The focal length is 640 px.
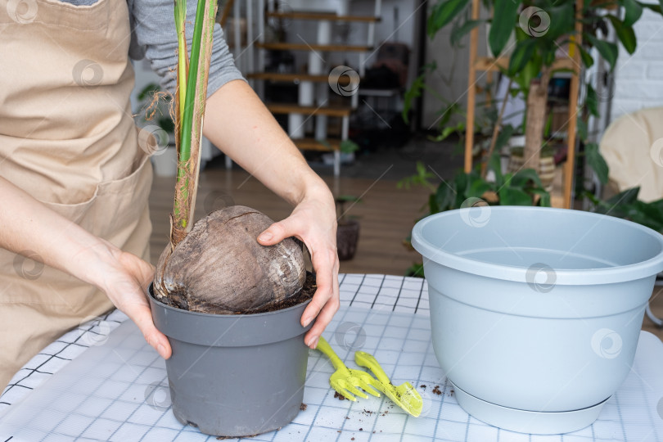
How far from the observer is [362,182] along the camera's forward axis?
183 inches

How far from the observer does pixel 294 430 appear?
0.64 meters

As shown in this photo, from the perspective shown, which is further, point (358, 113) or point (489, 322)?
point (358, 113)

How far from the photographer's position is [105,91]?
0.91m

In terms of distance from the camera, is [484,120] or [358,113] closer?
[484,120]

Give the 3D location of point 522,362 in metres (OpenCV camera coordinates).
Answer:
(0.18, 0.13, 0.60)

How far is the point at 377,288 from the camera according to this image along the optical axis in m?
1.03

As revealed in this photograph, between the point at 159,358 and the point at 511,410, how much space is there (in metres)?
0.42

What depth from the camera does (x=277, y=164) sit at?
0.83m

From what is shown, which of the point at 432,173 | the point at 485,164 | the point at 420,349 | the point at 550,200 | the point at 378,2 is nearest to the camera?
the point at 420,349

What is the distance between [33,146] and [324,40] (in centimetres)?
480

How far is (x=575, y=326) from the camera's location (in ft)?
1.88

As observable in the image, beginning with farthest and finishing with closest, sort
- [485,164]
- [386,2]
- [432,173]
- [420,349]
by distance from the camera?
1. [386,2]
2. [432,173]
3. [485,164]
4. [420,349]

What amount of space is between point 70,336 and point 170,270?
347 mm

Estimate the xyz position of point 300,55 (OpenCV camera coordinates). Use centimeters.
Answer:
(-34, -182, 708)

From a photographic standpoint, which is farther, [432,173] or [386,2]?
[386,2]

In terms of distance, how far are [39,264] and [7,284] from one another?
5 centimetres

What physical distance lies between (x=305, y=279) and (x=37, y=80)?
430 millimetres

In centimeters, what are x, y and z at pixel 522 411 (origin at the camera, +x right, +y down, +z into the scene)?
(19, 18, 62)

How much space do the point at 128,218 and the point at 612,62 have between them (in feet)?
4.26

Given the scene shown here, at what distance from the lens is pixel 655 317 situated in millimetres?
2139

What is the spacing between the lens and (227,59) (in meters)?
0.90

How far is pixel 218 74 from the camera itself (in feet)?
2.87
